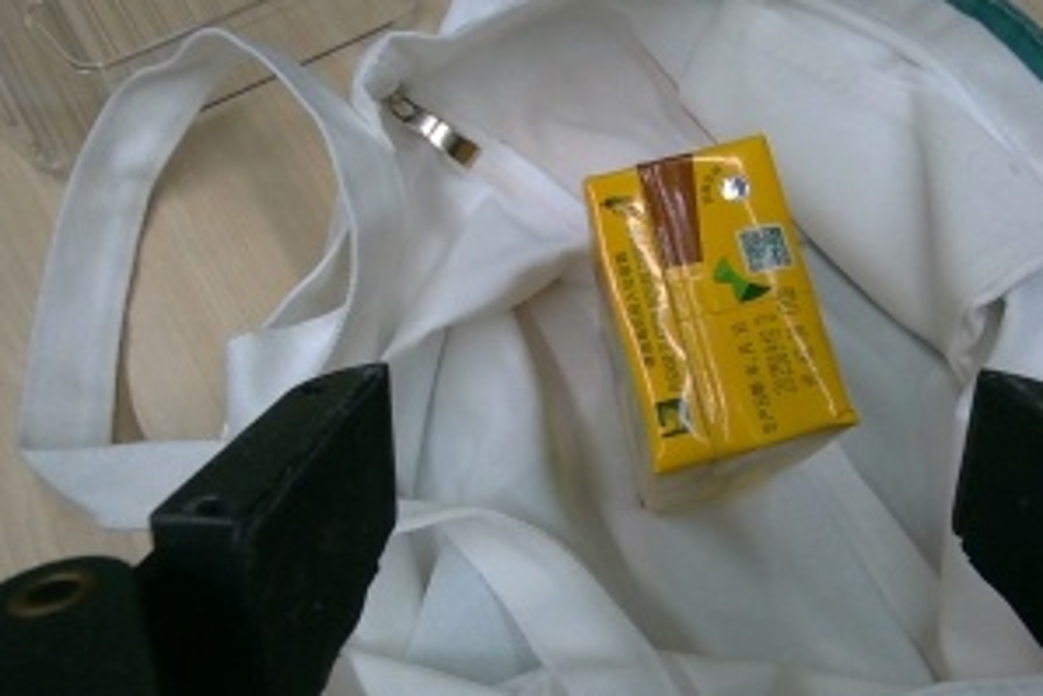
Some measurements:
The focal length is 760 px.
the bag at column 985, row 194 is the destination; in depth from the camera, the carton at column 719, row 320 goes farther
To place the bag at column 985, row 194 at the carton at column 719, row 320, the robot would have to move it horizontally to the left in the image.
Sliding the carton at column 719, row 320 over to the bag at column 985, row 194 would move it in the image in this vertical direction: up.
